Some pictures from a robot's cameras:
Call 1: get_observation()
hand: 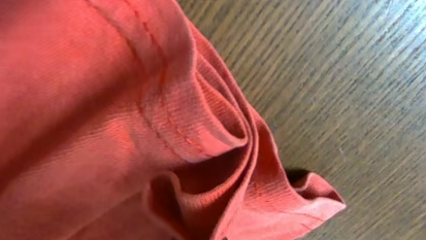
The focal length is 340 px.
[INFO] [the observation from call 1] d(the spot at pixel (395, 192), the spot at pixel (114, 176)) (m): 0.100
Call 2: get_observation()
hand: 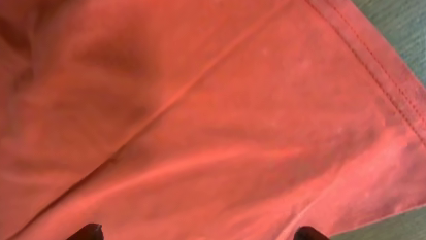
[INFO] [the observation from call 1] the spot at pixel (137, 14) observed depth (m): 0.088
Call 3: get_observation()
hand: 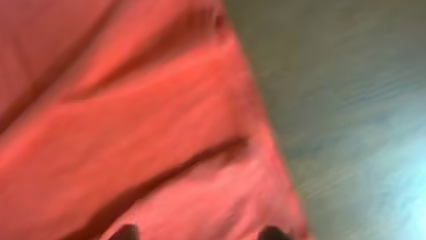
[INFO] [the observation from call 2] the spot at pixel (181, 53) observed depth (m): 0.178
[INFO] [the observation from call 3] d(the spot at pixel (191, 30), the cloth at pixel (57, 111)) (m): 0.115
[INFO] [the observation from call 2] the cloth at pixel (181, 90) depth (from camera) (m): 0.185
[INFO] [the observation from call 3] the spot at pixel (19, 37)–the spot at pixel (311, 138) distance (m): 0.222
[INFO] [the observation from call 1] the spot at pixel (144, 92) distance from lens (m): 0.096
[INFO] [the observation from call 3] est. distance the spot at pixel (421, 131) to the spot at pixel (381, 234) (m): 0.077
